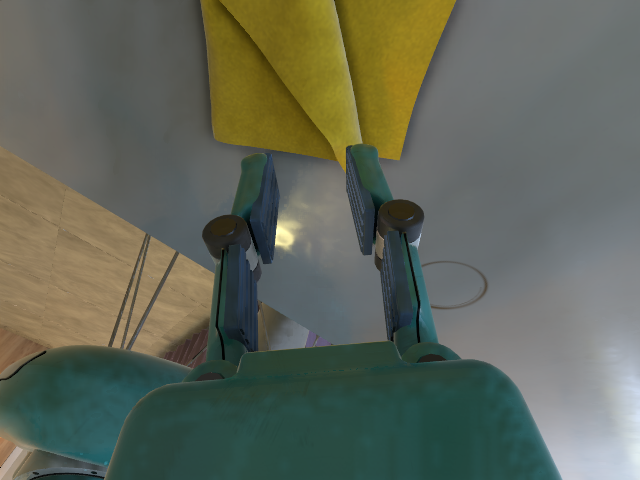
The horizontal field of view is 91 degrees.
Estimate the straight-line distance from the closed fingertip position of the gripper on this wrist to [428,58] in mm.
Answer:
93

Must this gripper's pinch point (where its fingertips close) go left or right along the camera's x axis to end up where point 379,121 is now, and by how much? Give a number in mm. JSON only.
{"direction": "right", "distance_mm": 39}

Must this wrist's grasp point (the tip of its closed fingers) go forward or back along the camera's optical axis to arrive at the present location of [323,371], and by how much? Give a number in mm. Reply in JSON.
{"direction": "back", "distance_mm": 76}

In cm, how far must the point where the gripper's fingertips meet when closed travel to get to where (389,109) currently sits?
8.2

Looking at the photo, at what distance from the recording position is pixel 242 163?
0.13 metres

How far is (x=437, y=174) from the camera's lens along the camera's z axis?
20.8 cm

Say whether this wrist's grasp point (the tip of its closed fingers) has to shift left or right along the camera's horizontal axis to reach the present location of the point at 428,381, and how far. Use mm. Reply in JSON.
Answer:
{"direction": "right", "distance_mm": 22}

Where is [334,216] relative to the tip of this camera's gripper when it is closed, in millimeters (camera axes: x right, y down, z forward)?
(15, 2, 118)

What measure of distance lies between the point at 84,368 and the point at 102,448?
0.285ft

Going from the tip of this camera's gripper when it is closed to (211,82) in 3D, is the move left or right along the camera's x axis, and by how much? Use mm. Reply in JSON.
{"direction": "left", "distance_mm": 61}

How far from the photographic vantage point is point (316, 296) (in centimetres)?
34.0

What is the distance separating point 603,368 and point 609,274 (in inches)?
6.18

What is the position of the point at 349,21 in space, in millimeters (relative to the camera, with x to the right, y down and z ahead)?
(15, -108, 155)

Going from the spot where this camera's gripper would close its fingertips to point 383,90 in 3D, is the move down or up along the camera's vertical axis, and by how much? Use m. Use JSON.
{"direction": "up", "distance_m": 0.062}

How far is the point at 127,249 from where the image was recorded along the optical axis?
1487 millimetres

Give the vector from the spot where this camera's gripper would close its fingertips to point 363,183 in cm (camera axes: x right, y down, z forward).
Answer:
(1.9, 0.0, -1.9)

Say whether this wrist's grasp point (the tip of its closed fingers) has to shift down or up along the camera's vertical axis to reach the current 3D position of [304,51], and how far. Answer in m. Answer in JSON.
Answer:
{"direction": "up", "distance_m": 0.068}

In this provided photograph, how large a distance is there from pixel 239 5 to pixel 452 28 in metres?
0.10

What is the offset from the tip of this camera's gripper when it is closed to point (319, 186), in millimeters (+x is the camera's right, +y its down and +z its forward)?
(3, -19, 100)

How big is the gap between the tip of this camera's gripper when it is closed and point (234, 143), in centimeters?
10.1
